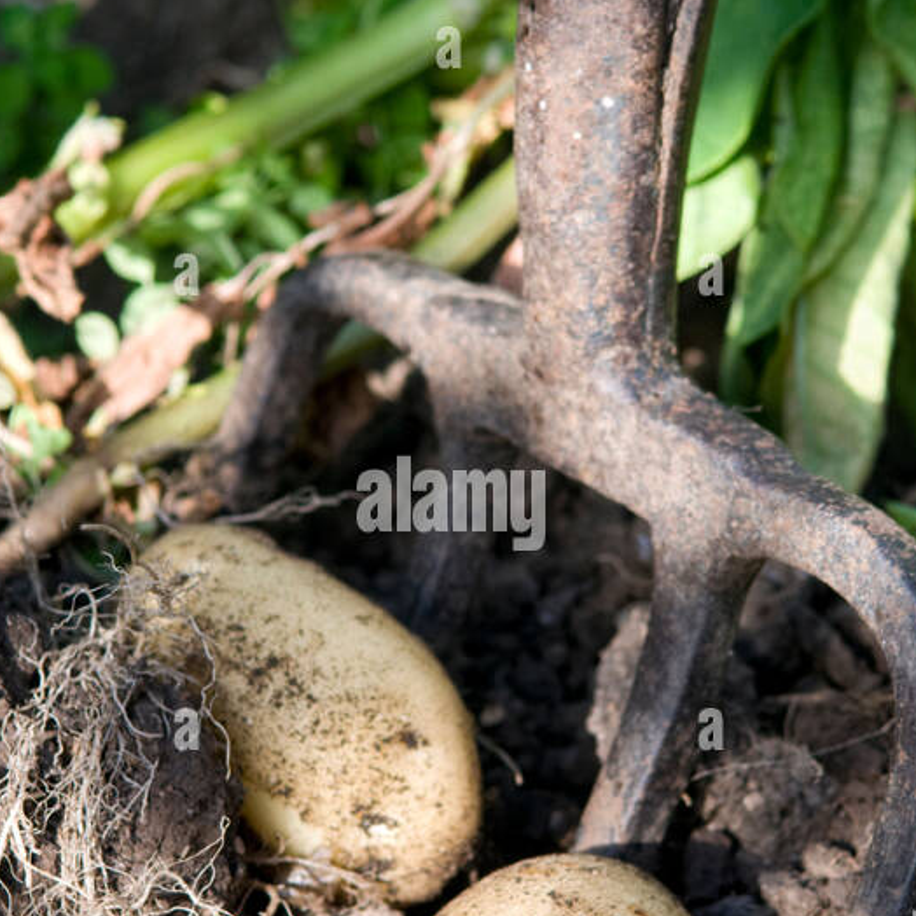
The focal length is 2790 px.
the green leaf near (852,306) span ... 110 millimeters.
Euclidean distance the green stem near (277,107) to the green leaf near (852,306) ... 178 millimeters.
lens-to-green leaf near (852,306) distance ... 720 millimeters.
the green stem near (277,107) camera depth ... 787 millimeters.
